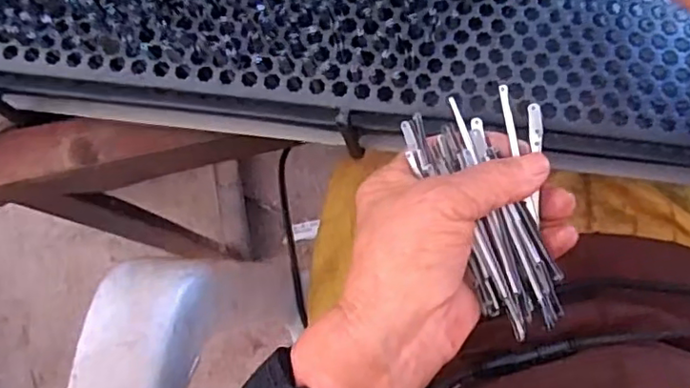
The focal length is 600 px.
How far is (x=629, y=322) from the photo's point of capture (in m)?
0.336

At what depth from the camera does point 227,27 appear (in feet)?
1.039

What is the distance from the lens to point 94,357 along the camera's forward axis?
294 millimetres

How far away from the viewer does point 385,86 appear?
0.302 m

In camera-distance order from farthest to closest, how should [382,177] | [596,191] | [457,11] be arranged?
[596,191]
[457,11]
[382,177]

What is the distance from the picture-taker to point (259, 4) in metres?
0.317

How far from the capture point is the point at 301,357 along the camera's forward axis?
23.4cm

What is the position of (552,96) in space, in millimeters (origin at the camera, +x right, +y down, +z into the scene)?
(104, -49, 287)

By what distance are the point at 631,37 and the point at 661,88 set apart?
30 mm

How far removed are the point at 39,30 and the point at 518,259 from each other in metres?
0.269

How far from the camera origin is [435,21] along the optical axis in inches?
11.92

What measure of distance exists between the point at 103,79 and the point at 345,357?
201mm

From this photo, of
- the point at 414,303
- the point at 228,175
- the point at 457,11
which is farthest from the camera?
the point at 228,175

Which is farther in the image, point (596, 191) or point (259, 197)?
point (259, 197)

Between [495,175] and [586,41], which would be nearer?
[495,175]

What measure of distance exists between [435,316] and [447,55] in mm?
134

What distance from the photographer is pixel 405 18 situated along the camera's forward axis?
1.001 feet

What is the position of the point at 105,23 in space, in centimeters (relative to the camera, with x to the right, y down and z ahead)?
(-12.2, -8.9, 32.4)

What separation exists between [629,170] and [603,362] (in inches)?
4.22

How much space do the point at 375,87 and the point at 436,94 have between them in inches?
1.24

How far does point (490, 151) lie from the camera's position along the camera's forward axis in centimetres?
27.3

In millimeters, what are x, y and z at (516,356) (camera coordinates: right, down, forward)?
(93, 86, 320)

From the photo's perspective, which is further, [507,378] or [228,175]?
[228,175]
